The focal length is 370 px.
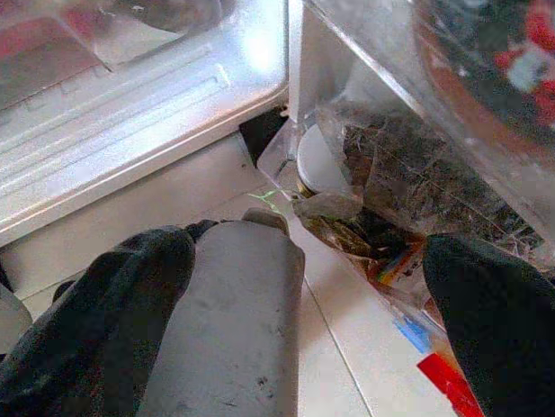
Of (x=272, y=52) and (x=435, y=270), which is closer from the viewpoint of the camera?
(x=435, y=270)

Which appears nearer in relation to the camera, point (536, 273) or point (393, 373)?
point (536, 273)

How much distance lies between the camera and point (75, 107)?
438 mm

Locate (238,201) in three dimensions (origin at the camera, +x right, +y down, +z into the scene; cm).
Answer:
(-5.7, -1.1, 53.6)

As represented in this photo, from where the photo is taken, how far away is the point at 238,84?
0.46 m

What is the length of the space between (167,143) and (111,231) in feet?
0.57

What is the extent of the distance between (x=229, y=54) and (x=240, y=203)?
203 mm

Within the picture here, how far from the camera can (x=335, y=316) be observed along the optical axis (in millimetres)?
517

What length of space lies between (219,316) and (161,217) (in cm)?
43.0

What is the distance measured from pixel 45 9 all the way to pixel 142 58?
11.3 centimetres

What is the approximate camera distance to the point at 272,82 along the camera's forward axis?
0.45 meters

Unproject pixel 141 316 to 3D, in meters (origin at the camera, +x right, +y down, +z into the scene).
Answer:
(-0.027, 0.022, 0.073)

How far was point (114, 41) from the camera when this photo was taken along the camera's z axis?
42.1cm

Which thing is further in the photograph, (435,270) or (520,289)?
(435,270)

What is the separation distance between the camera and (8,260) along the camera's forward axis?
54.0 centimetres

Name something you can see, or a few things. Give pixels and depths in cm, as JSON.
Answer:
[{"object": "pale floor", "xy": [349, 355], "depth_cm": 50.9}]

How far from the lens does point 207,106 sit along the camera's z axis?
46.0cm

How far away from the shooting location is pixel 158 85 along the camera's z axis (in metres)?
0.45
